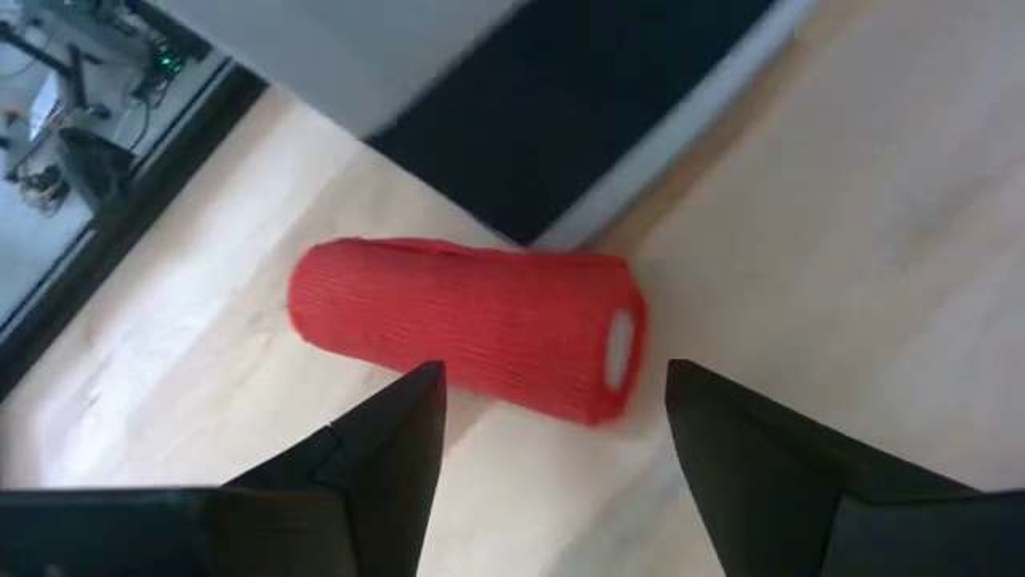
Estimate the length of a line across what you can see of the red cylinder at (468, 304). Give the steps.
Actual size ≈ 3.8 cm
Edge pixels: (454, 386), (478, 249)
Size in the image = sqrt((478 - 454)^2 + (386 - 249)^2) = 139 px
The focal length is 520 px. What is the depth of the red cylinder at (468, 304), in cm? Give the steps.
Distance = focal length * actual size / size in the image = 520 * 3.8 / 139 = 14.2 cm
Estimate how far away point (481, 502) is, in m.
0.153
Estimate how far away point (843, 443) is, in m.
0.069
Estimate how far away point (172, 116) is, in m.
0.287
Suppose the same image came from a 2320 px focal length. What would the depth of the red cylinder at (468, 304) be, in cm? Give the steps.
Distance = focal length * actual size / size in the image = 2320 * 3.8 / 139 = 63.4 cm
